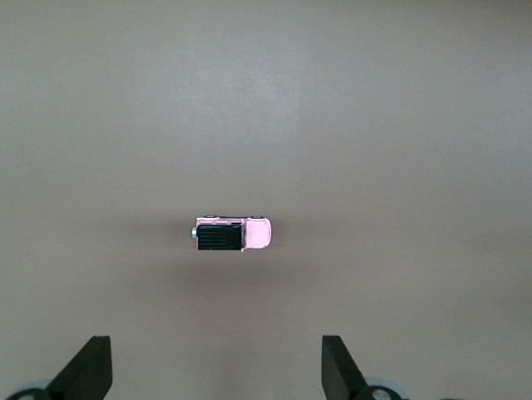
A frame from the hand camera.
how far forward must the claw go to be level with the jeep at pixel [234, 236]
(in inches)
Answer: 16.2
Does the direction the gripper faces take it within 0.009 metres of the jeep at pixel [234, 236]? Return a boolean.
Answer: false
